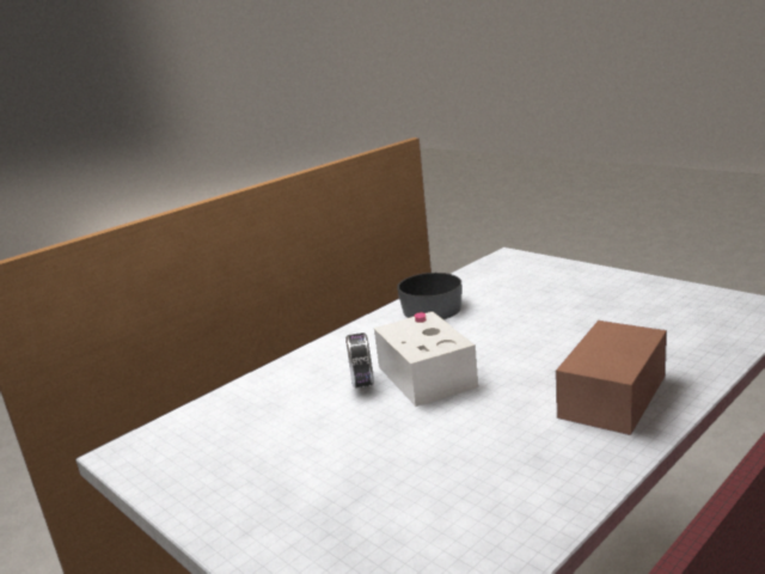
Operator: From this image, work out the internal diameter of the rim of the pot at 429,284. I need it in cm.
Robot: 11.7 cm
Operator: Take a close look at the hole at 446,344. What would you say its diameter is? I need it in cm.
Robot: 3.1 cm
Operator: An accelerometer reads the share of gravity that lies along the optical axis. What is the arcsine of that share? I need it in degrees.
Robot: 21°
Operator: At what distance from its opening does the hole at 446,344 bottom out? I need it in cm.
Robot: 0.5 cm
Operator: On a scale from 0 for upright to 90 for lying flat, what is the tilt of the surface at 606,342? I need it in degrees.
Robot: 90°
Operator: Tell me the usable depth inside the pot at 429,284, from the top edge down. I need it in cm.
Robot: 4.7 cm
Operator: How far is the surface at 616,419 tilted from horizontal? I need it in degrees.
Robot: 90°
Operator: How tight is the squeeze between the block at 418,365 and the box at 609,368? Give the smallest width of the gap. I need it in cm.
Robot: 13.8 cm
